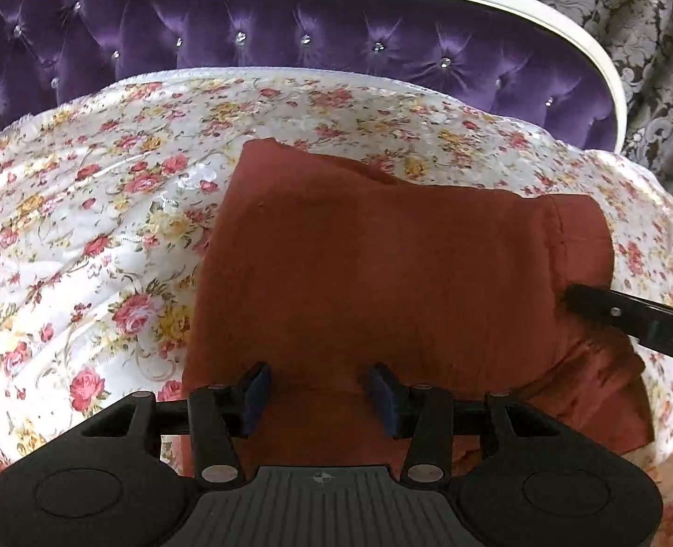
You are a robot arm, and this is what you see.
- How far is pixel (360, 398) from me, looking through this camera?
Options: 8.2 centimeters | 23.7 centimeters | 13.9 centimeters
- 13.9 centimeters
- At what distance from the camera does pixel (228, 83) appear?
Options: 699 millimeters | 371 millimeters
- 371 millimeters
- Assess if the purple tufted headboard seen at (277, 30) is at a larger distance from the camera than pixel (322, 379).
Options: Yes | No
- Yes
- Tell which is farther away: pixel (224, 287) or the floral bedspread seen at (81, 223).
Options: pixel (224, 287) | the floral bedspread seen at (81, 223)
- the floral bedspread seen at (81, 223)
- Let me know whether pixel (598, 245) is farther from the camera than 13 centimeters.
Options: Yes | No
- Yes
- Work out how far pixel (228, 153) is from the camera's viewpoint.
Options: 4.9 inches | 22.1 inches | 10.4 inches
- 10.4 inches
